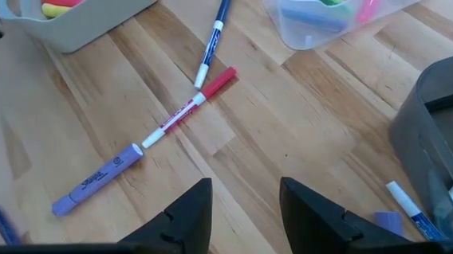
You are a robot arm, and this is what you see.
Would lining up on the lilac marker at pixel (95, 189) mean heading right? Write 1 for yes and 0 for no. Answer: 0
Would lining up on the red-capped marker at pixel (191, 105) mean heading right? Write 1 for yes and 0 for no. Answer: 0
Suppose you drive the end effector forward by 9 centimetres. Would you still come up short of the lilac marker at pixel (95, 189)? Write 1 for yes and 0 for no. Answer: 1
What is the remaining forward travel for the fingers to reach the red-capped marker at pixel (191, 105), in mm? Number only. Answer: 194
